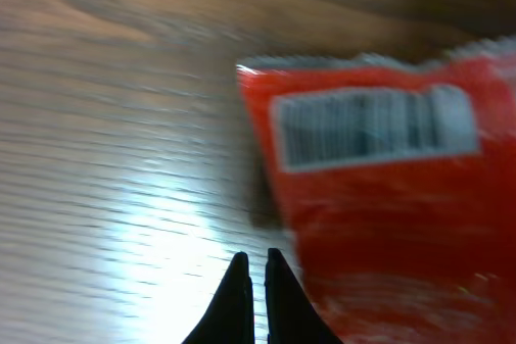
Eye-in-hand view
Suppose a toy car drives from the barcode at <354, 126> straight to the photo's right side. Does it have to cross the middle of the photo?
no

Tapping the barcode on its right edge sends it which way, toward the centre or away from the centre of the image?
toward the centre

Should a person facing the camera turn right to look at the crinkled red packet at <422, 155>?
no

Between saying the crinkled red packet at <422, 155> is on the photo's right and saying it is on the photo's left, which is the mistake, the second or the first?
the second

